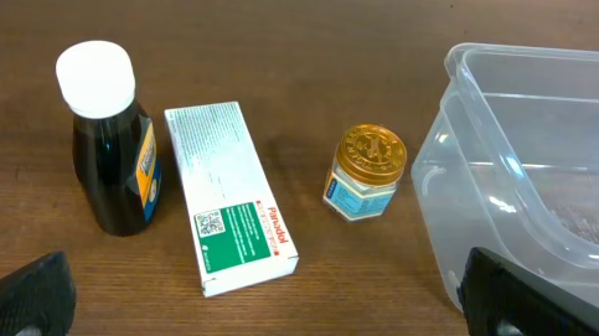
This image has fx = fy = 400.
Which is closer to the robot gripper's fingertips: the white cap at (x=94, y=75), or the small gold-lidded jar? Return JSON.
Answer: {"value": "white cap"}
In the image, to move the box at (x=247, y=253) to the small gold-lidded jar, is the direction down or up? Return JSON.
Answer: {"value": "up"}
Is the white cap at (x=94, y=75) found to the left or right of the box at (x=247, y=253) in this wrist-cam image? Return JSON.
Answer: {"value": "left"}
